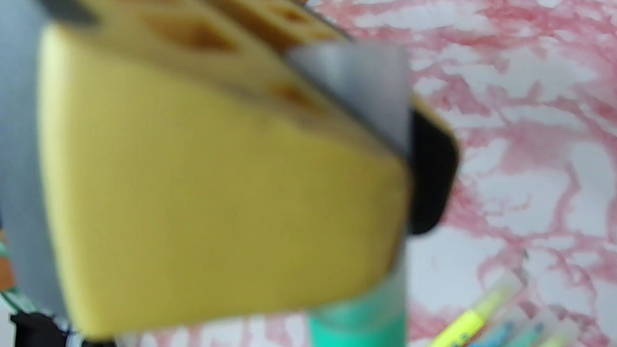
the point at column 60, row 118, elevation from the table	26.1 cm
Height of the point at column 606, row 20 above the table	0.0 cm
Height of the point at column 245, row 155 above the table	24.7 cm
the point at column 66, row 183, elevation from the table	25.7 cm
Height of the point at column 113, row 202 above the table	25.3 cm
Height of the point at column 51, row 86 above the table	26.4 cm
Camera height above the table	26.7 cm
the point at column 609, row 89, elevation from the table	0.0 cm
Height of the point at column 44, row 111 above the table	26.3 cm
